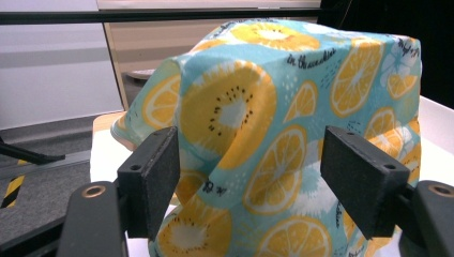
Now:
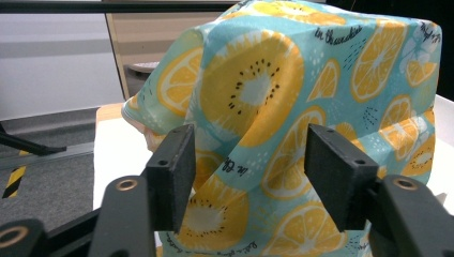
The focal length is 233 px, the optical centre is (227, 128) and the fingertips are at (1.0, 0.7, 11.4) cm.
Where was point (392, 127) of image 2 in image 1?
[376, 139]
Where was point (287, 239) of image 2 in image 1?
[271, 253]
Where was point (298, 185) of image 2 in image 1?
[281, 200]
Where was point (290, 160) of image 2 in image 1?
[271, 177]
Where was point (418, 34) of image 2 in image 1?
[396, 50]
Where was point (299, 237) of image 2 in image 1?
[283, 250]
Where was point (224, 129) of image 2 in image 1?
[206, 149]
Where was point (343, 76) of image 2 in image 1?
[321, 94]
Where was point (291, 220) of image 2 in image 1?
[275, 234]
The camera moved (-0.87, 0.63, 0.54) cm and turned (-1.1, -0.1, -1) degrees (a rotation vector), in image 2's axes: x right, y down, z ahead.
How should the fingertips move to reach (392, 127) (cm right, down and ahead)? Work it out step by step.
Same point in image 1: (376, 139)
Lens distortion: small
Corrected for the turn = (376, 139) rotated by (1.1, 0.1, 1) degrees = (376, 137)
Disparity in x = 376 - 392 = -16 px
Pixels from centre = 376 - 227 = 149 px
Depth = (focal length * move right - pixels from centre * move ahead) / disparity = (233 * (-0.87) - 149 * 0.54) / (-16) = (-202.71 - 80.46) / (-16) = -283.17 / (-16) = 17.7 cm
Right of the camera = (x - centre x) * depth / focal length = (392 - 227) * 17.7 / 233 = 12.5 cm
Down from the camera = (y - centre y) * depth / focal length = (127 - 128) * 17.7 / 233 = -0.1 cm
Offset = (right, down, depth) - fingertips = (12.5, -0.1, 17.7) - (1.0, 0.7, 11.4) = (11.5, -0.8, 6.3) cm
Between the fingers? no
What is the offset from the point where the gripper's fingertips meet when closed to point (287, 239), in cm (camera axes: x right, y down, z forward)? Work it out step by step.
Same point in image 1: (271, 253)
Lens distortion: small
Corrected for the turn = (271, 253) rotated by (1.1, 0.1, 1) degrees = (269, 248)
Disparity in x = 269 - 287 = -18 px
Pixels from centre = 269 - 227 = 42 px
Depth = (focal length * move right - pixels from centre * move ahead) / disparity = (233 * (-0.87) - 42 * 0.54) / (-18) = (-202.71 - 22.68) / (-18) = -225.39 / (-18) = 12.5 cm
Right of the camera = (x - centre x) * depth / focal length = (287 - 227) * 12.5 / 233 = 3.2 cm
Down from the camera = (y - centre y) * depth / focal length = (239 - 128) * 12.5 / 233 = 6.0 cm
Offset = (right, down, depth) - fingertips = (3.2, 6.0, 12.5) - (1.0, 0.7, 11.4) = (2.2, 5.3, 1.1) cm
Between the fingers? no
